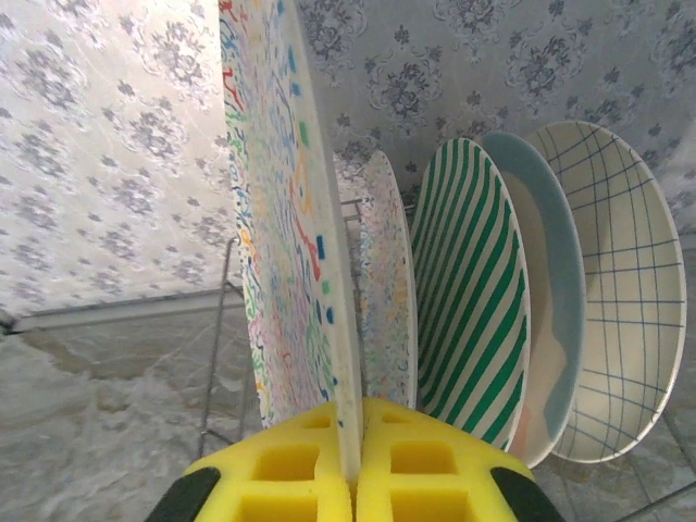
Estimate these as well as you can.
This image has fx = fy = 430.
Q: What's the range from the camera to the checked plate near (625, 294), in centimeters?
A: 25.9
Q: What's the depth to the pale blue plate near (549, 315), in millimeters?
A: 244
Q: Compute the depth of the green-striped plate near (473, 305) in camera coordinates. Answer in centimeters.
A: 28.7
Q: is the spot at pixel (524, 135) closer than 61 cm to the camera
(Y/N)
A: Y
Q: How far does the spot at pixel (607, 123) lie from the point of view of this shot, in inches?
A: 15.5
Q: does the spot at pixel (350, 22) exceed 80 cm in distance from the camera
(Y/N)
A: N
